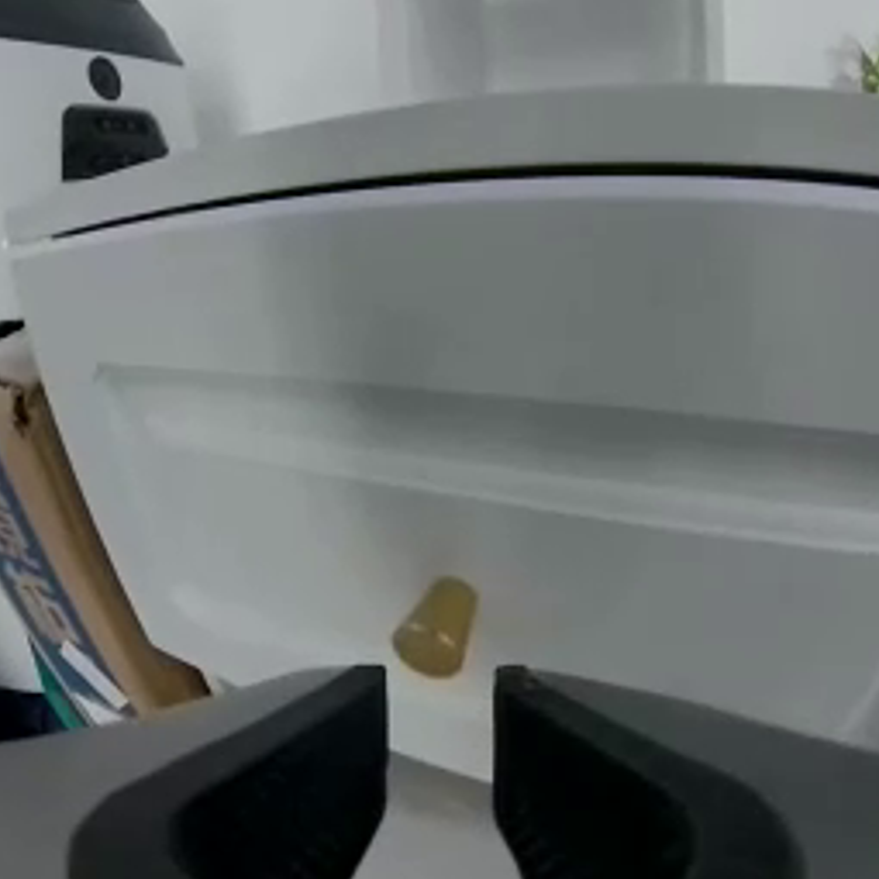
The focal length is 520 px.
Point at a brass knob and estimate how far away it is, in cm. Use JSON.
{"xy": [432, 625], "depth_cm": 12.6}
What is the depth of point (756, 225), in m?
0.080
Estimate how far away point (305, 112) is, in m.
0.707
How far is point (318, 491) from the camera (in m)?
0.151
